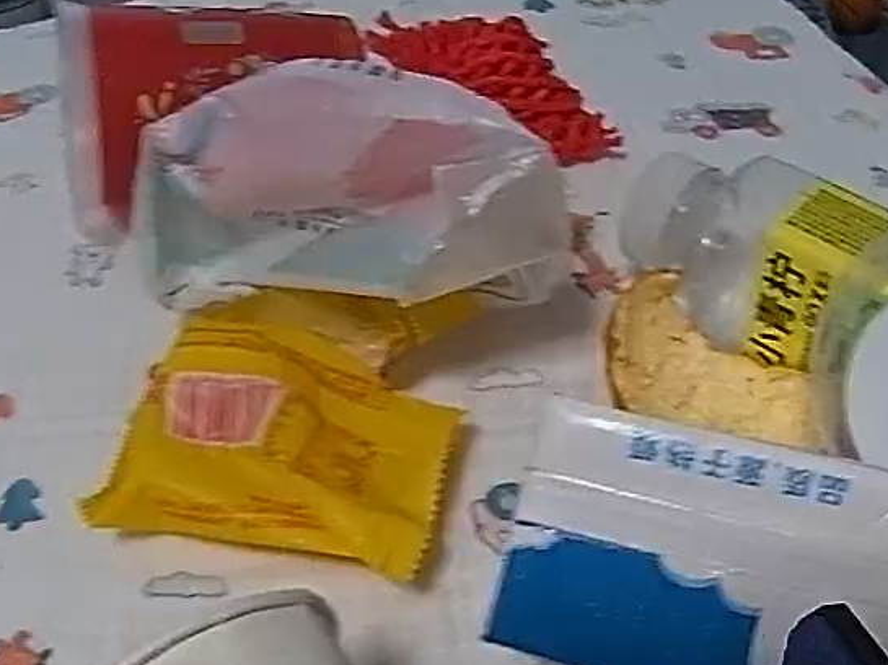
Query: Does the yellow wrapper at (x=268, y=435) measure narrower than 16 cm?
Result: yes
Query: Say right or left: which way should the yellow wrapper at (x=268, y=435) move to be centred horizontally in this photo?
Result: right
